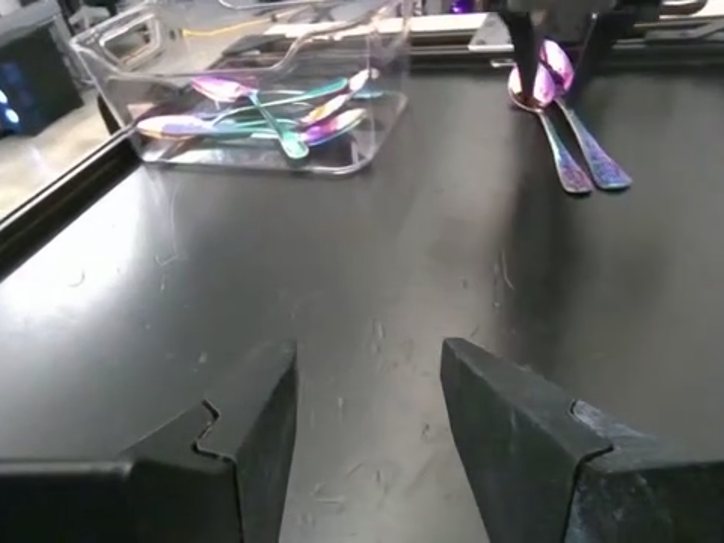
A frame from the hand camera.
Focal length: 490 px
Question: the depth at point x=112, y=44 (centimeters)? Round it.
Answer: 42 cm

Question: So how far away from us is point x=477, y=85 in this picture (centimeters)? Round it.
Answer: 45 cm

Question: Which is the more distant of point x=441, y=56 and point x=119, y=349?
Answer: point x=441, y=56

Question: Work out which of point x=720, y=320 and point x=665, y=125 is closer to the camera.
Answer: point x=720, y=320

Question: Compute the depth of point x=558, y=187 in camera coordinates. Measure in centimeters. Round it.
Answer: 32 cm

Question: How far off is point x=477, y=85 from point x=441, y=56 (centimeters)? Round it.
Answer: 6 cm

